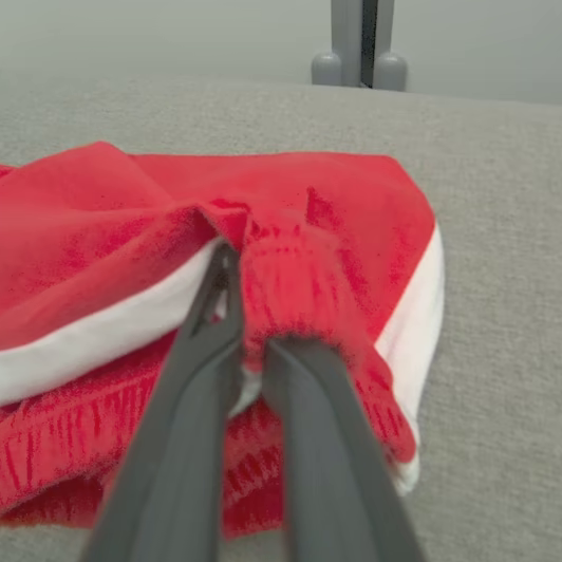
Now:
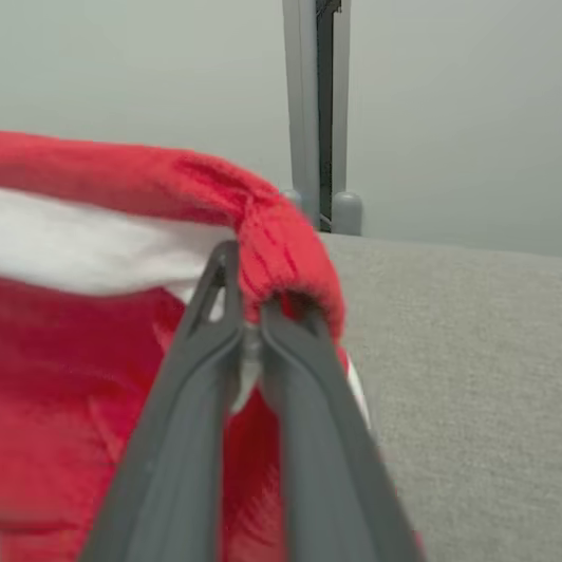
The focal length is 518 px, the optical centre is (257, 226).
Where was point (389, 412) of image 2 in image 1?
[450, 266]
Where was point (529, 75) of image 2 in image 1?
out of view
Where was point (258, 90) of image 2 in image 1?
out of view
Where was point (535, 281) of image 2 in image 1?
out of view
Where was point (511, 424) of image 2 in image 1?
out of view
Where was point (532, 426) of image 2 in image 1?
out of view
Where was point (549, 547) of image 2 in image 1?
out of view
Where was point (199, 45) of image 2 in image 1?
out of view
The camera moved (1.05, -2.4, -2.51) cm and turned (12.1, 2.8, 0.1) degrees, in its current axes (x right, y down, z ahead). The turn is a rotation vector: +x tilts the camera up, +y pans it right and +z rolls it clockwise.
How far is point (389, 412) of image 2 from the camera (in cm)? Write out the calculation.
Same point in image 1: (450, 266)
Lens distortion: small
Corrected for the turn = (450, 266) rotated by (-12.1, -2.8, -0.1) degrees = (429, 378)
Disparity in x = 429 - 389 = 40 px
Pixels from centre = 429 - 257 = 172 px
Depth = (focal length · move right - pixels from centre · move ahead) / disparity = (518 · 1.05 - 172 · (-2.51)) / 40 = (543.9 - (-431.72)) / 40 = 975.62 / 40 = 24.4 cm
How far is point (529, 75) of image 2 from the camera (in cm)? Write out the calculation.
Same point in image 1: out of view, so can't triangulate
Depth ≈ 54.8 cm
